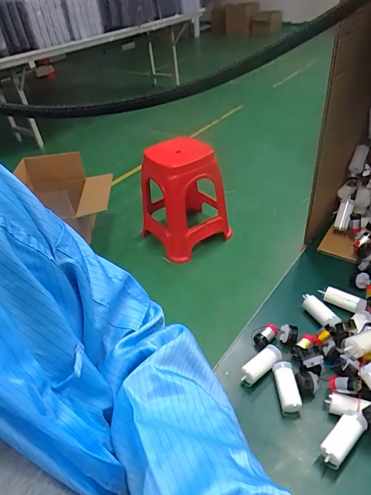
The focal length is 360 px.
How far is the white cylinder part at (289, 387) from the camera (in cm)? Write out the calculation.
Edges: (281, 361), (293, 413)
Real size ≈ 5.6 cm
Apparent size = sqrt((293 - 281)^2 + (413 - 361)^2) = 53 px
Depth = focal length * real size / apparent size = 360 * 5.6 / 53 = 38.0 cm
